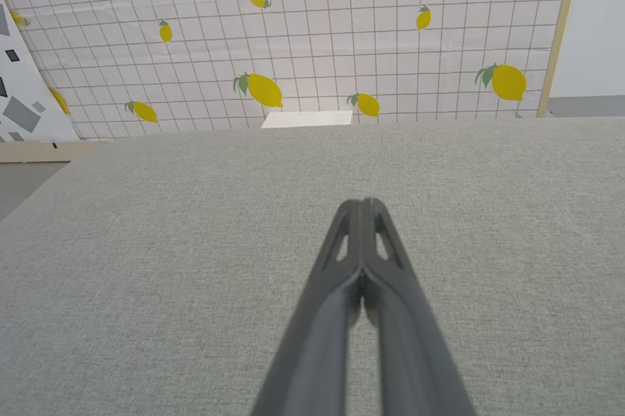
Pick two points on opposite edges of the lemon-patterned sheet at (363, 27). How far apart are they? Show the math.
Physical size ≈ 127.4 cm
Edge pixels: (19, 27), (556, 27)
Size in pixels = 556 − 19 = 537 px
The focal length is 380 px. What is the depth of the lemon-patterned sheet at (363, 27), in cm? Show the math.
Distance from the camera = focal length × physical size / size in pixels = 380 × 127.4 / 537 = 90.2 cm
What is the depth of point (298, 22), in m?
0.86
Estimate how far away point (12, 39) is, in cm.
94.1
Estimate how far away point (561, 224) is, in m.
0.28
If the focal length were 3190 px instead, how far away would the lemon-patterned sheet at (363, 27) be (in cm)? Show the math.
Distance from the camera = focal length × physical size / size in pixels = 3190 × 127.4 / 537 = 756.8 cm
